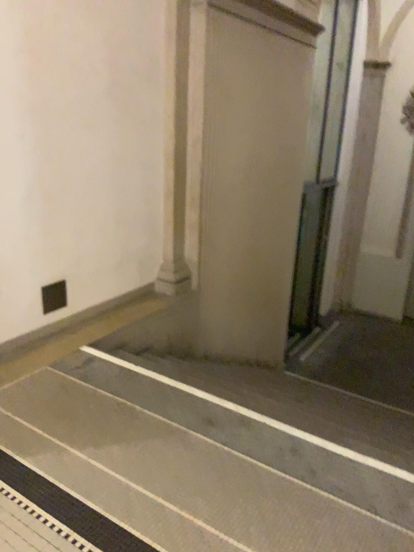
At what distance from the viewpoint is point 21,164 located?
2822mm

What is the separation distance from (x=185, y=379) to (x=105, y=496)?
3.63ft

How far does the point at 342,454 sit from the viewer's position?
7.30 ft

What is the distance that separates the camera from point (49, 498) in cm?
190

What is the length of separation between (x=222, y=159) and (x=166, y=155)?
0.58 metres

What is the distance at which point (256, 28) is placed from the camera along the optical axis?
427cm

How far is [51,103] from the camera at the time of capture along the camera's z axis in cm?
292

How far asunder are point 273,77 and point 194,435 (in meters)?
3.87

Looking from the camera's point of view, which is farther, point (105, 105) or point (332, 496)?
point (105, 105)

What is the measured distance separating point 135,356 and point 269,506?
6.22ft

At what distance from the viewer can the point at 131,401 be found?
2.58m

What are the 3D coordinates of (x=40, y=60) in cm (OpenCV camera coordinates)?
(-101, -130, 280)

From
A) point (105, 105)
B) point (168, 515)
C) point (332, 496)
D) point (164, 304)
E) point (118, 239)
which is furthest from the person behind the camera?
point (164, 304)

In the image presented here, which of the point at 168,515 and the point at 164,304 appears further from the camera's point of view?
the point at 164,304

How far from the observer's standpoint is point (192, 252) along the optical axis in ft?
13.9

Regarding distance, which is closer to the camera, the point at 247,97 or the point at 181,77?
the point at 181,77

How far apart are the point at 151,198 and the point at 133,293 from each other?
0.84 metres

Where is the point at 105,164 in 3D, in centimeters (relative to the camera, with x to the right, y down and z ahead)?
(-76, -82, 343)

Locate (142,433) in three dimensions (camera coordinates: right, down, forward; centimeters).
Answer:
(-33, 80, 232)

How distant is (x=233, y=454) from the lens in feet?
7.19

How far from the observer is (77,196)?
326 centimetres

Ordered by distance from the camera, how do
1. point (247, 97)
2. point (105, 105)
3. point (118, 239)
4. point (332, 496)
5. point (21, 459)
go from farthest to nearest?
point (247, 97)
point (118, 239)
point (105, 105)
point (21, 459)
point (332, 496)

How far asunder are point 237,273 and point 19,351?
247 cm
